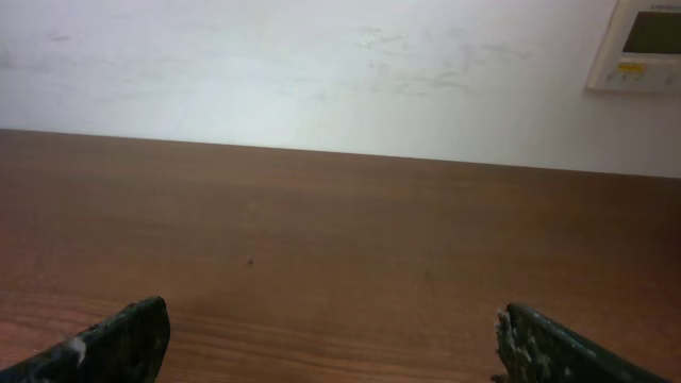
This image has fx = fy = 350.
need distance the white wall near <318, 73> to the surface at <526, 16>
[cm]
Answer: Around 32.0 cm
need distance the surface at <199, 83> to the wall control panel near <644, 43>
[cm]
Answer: Around 68.8 cm
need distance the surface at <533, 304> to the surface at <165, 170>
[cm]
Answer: Around 52.6 cm
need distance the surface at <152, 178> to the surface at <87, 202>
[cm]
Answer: Around 9.1 cm
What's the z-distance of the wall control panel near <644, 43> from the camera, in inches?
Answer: Around 19.4 in
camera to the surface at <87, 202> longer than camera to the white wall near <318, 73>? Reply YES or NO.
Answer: NO
